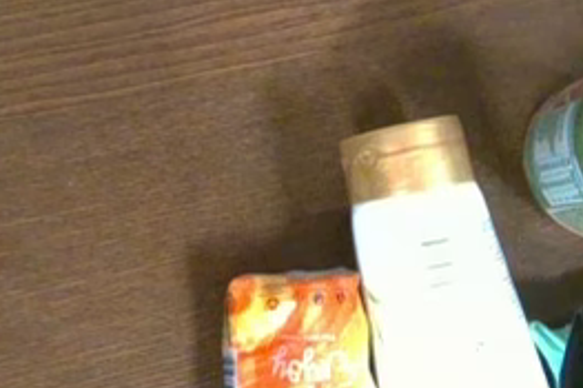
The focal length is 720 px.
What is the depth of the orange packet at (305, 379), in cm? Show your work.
True size ≈ 5.4 cm
Opposite edges: (228, 387), (371, 374)
Size in the image = sqrt((371 - 228)^2 + (387 - 374)^2) = 144 px
Depth = focal length * true size / size in the image = 720 * 5.4 / 144 = 27.0 cm
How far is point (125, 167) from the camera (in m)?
0.311
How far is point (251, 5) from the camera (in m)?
0.326
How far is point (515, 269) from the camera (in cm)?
29.9
